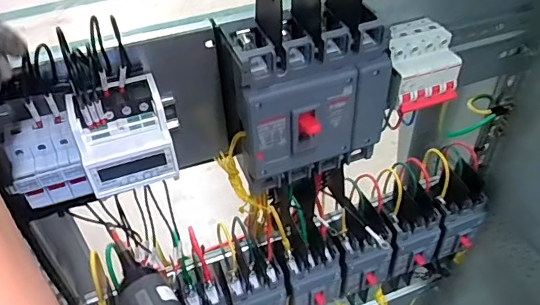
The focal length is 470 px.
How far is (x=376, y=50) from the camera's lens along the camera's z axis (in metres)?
0.427

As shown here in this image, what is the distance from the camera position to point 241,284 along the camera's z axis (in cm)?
63.3

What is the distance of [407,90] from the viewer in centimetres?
47.3

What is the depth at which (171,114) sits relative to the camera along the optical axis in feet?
1.543

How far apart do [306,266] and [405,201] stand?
175 mm

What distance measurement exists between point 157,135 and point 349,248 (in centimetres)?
36.8

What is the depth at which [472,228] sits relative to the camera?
75.1 cm

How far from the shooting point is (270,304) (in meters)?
0.646

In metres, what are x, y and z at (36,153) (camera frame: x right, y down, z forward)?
(-0.191, 0.001, 0.390)

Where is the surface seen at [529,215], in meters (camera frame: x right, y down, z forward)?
(0.401, 0.097, 0.728)

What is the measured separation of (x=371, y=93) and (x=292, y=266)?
0.993ft

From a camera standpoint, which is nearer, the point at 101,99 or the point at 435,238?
the point at 101,99

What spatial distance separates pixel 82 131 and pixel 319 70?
0.209 meters

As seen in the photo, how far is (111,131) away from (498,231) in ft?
2.132

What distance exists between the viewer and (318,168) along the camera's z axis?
50.6 centimetres

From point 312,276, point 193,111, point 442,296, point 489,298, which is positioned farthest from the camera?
point 442,296

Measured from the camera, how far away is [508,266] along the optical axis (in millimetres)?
787

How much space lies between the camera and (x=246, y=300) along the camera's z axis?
2.059ft

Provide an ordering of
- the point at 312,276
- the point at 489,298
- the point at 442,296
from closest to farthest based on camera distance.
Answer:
the point at 312,276 < the point at 489,298 < the point at 442,296

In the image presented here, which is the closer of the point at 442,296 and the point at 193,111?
the point at 193,111

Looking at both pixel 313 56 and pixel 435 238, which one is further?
pixel 435 238

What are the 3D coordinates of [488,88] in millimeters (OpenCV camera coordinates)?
(317, -93, 686)

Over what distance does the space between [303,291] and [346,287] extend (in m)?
0.080
